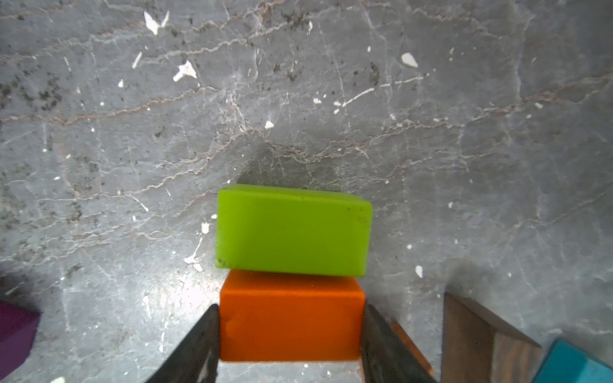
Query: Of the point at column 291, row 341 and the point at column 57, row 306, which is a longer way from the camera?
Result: The point at column 57, row 306
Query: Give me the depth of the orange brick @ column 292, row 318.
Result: 0.086 m
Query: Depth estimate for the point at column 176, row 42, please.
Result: 0.102 m
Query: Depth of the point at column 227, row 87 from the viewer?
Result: 0.105 m
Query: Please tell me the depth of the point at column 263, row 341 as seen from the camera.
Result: 0.086 m
